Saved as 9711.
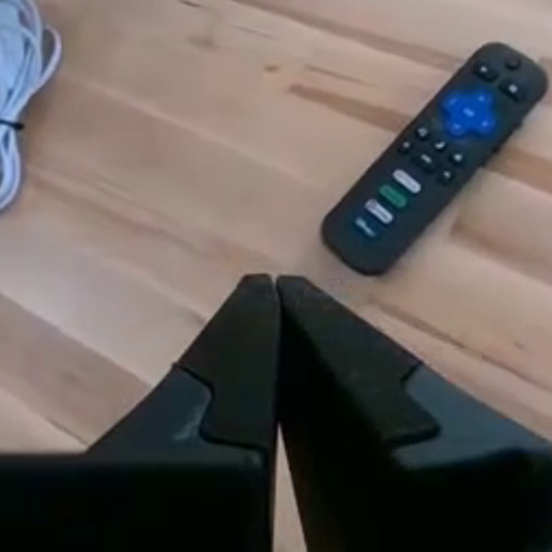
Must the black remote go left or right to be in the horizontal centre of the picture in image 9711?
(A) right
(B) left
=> (B) left
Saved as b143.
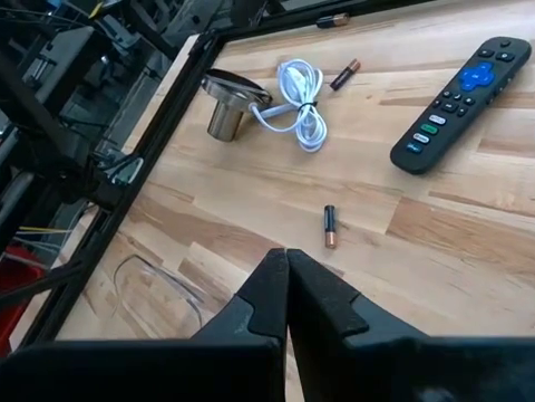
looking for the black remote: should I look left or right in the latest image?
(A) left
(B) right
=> (B) right
